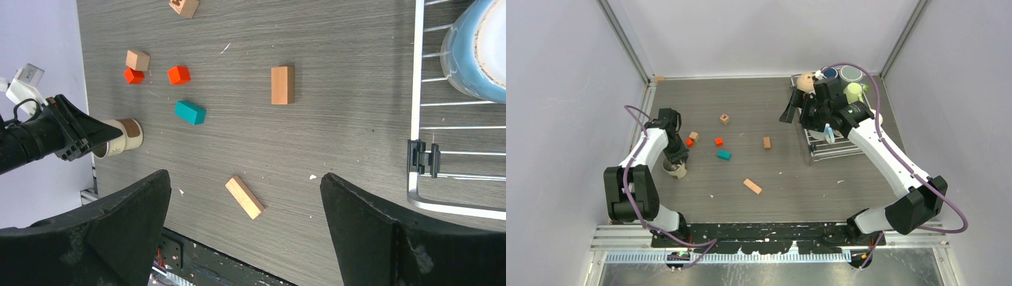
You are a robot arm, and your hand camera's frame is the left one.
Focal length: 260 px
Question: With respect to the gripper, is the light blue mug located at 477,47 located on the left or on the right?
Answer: Right

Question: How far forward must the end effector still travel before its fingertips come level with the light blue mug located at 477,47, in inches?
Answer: 2.7 in

